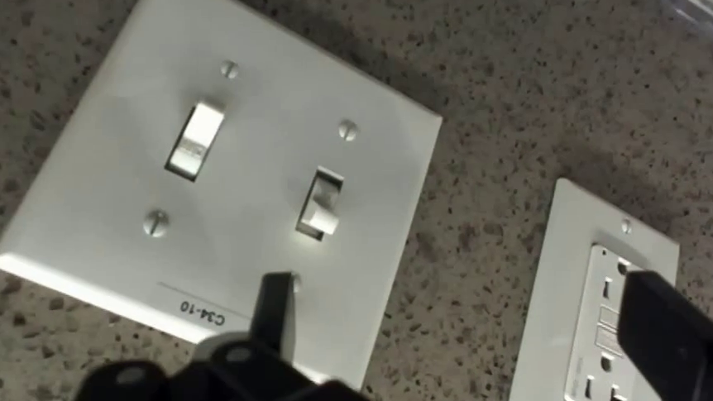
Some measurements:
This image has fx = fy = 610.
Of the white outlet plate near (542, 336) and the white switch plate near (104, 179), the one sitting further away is the white outlet plate.
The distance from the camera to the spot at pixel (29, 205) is 170 millimetres.
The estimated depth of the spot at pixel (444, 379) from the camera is 212 millimetres.
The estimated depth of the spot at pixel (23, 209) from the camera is 170 millimetres.
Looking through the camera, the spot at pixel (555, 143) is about 267 millimetres away.
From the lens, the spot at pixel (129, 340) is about 173 millimetres away.
